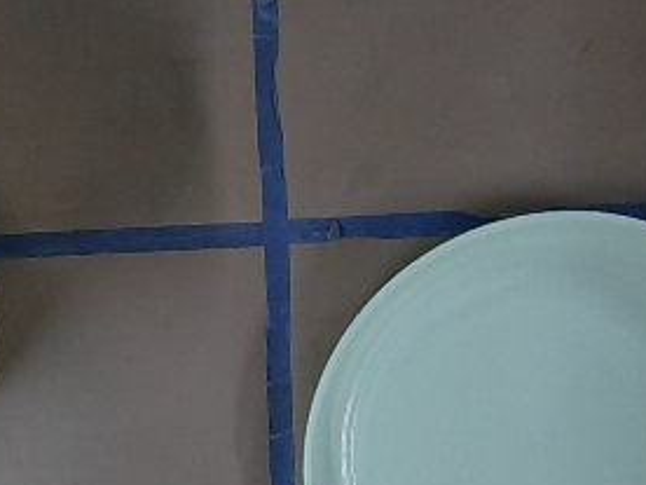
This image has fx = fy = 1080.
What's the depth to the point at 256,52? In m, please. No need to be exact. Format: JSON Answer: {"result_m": 0.44}
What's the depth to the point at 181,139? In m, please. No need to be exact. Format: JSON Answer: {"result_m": 0.44}
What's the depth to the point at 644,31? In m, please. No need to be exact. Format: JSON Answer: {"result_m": 0.45}
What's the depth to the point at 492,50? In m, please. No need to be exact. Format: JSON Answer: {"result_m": 0.44}
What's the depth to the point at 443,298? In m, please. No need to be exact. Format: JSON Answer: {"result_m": 0.44}
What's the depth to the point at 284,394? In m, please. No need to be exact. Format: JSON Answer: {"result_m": 0.45}
